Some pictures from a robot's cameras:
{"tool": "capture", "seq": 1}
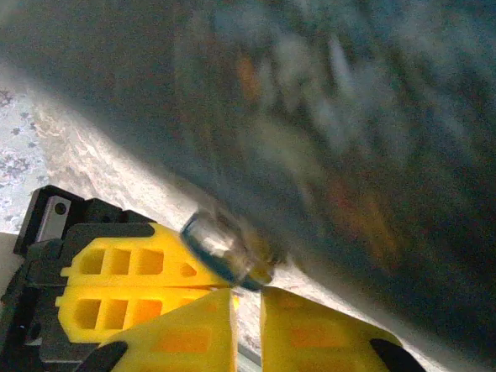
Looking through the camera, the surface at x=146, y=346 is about 65 millimetres away.
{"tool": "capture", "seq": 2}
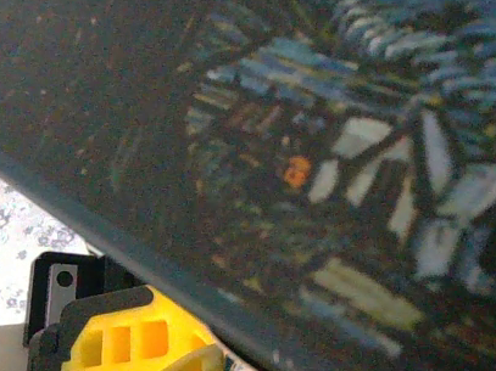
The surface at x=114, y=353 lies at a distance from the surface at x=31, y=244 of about 524 millimetres.
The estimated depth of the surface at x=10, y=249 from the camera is 615 millimetres.
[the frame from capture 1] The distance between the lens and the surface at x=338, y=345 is 72 millimetres.
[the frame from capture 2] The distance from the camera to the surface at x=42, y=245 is 638 millimetres.
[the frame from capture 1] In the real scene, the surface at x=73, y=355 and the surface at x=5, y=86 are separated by 569 millimetres, point to point.
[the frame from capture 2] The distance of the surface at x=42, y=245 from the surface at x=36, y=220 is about 33 millimetres.
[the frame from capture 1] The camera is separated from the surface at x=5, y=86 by 532 millimetres.
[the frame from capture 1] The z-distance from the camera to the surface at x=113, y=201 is 403 millimetres.
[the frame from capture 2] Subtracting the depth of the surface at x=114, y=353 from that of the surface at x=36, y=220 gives 472 millimetres.
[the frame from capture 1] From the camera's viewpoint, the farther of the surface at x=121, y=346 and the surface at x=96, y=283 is the surface at x=96, y=283.
